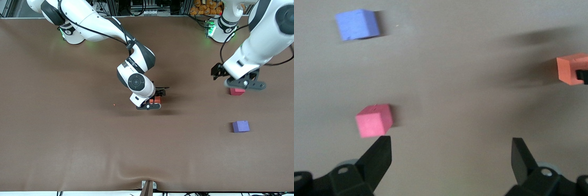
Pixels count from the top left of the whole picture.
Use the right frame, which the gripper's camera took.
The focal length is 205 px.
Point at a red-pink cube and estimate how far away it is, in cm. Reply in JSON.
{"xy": [374, 121], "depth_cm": 49.3}
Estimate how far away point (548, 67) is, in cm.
52.5
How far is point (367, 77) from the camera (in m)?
0.53
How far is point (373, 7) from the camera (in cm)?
49.2
